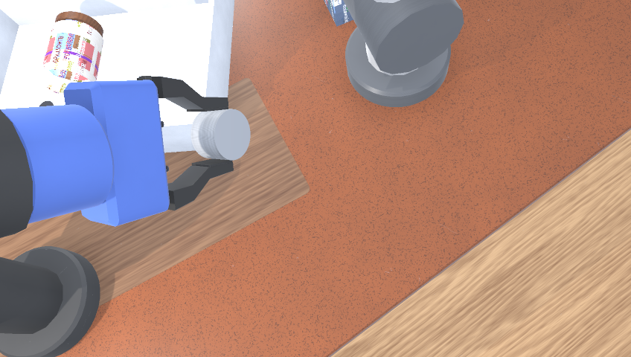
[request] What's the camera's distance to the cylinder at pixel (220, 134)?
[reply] 39.8 cm
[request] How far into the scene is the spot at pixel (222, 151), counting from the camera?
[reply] 40.2 cm
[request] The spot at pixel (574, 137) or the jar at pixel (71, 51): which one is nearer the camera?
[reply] the spot at pixel (574, 137)
